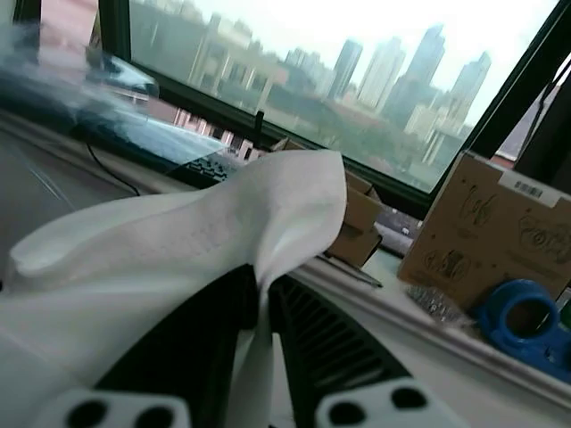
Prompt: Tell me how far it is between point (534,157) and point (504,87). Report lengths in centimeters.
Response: roughly 22.9 centimeters

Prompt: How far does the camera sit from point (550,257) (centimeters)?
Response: roughly 51.0 centimeters

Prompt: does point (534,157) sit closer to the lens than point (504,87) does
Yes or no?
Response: yes

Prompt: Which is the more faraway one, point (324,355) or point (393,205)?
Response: point (393,205)

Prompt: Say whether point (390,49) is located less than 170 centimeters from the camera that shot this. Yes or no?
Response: yes

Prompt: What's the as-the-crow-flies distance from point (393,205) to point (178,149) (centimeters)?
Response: roughly 47.6 centimeters

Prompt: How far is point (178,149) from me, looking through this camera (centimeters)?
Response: roughly 62.6 centimeters

